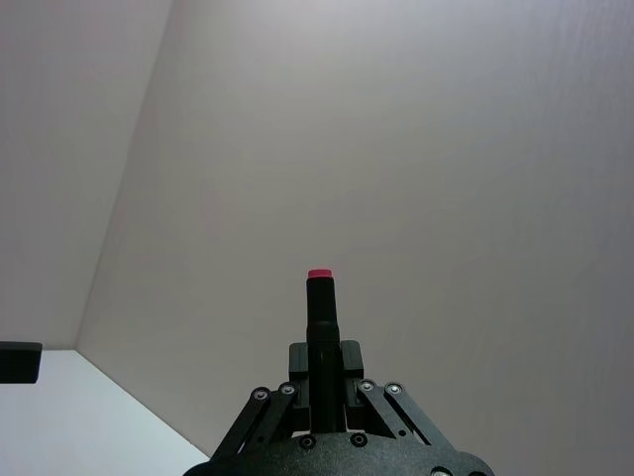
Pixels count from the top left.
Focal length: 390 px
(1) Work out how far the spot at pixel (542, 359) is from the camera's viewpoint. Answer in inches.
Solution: ~12.8 inches
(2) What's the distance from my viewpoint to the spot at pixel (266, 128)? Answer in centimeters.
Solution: ~56.2 centimeters
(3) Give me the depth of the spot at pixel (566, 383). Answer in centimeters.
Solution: ~31.3 centimeters
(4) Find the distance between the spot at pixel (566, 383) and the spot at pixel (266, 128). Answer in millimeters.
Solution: ~461 millimeters
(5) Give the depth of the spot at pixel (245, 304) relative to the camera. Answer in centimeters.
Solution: ~53.4 centimeters
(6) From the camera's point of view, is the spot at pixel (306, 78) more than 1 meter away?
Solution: nope
